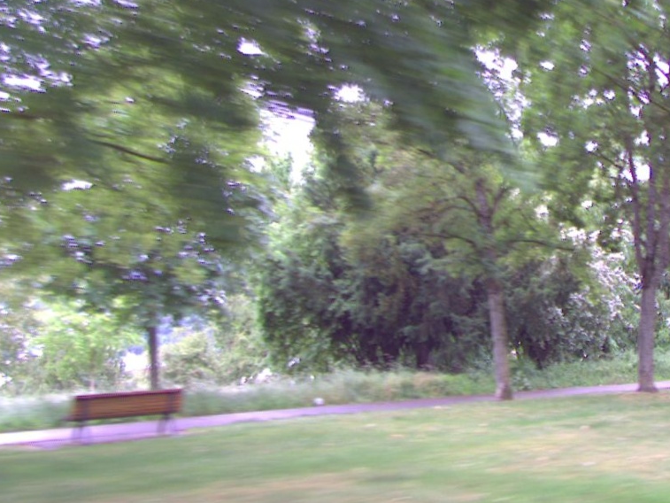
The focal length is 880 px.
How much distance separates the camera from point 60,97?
503 centimetres

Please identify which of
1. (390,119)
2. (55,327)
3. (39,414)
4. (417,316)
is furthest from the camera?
(55,327)

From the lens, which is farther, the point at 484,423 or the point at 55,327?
the point at 55,327

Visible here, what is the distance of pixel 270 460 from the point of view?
8.67 meters

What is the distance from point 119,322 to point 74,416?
728cm

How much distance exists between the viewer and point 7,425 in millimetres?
17282

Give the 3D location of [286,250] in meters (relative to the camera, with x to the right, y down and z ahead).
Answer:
(-1.37, -0.03, 26.76)

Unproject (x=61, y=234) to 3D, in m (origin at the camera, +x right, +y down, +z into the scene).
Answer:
(-4.31, -0.24, 14.98)

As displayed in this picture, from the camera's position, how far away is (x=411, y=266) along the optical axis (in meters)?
26.6

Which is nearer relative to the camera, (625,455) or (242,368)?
(625,455)

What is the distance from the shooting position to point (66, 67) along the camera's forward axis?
15.0 ft

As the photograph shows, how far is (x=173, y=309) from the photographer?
19.3 meters

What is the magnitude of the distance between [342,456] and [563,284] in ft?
60.6

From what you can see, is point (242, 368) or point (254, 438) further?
point (242, 368)

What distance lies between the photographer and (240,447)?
412 inches

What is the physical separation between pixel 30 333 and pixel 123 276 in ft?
73.6

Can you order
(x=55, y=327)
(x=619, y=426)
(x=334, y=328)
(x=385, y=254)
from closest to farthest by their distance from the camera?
(x=619, y=426) → (x=385, y=254) → (x=334, y=328) → (x=55, y=327)

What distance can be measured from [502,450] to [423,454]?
820 mm

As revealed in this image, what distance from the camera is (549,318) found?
94.6 feet

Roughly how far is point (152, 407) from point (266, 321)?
13.8 meters

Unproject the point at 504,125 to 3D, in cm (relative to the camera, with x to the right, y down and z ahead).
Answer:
(106, -76, 548)

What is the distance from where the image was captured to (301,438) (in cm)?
1109

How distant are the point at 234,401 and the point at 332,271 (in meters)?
10.2
